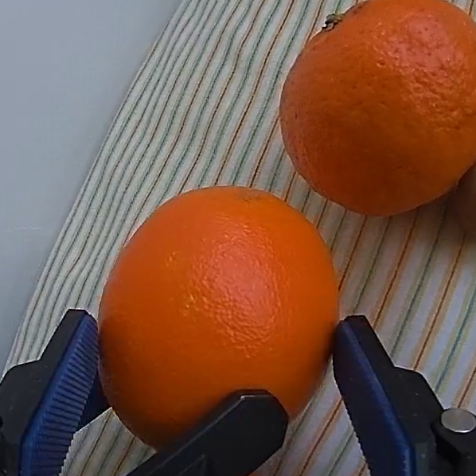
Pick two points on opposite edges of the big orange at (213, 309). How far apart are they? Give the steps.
Actual size ≈ 5.8 cm
Edge pixels: (99, 335), (336, 282)
Size in pixels = √((336 − 99)² + (335 − 282)²) = 243 px
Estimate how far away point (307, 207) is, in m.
0.147
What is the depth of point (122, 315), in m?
0.108
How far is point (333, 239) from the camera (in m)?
0.138
